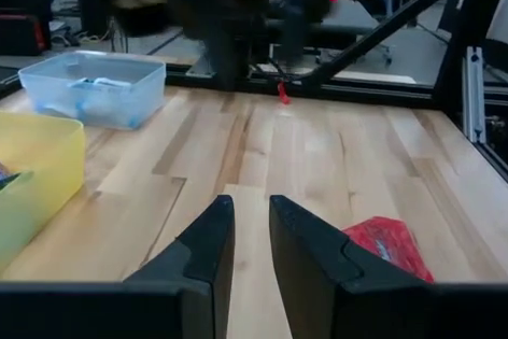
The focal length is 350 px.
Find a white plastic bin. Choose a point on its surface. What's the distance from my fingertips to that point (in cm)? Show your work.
Where the fingertips would meet: at (252, 209), depth ≈ 11.0 cm
White plastic bin: at (99, 87), depth ≈ 46.6 cm
Ahead = object depth - fingertip depth = 46.6 - 11.0 = 35.6 cm
Right of the fingertips ≈ -17.2 cm
Down from the fingertips ≈ -10.1 cm
Straight-line distance = √(ahead² + right² + down²) = √(35.6² + (-17.2)² + (-10.1)²) = 40.8 cm
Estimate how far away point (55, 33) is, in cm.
416.3
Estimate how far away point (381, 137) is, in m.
0.49
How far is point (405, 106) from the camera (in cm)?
59.0
